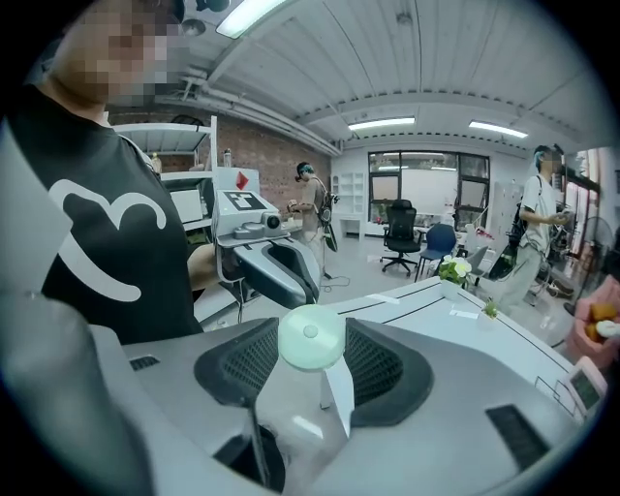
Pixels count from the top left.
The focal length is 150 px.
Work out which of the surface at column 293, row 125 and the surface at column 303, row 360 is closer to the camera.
The surface at column 303, row 360.
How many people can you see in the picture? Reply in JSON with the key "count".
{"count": 3}
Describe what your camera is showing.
A fisheye view of a bright workshop or office with a brick wall, where a person in a black T-shirt stands close by on the left, others stand further back, and a gripper is in the foreground near a white table with potted plants.
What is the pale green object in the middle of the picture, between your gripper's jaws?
It is a round, flat-topped pale green object with a small circle in the center of its top.
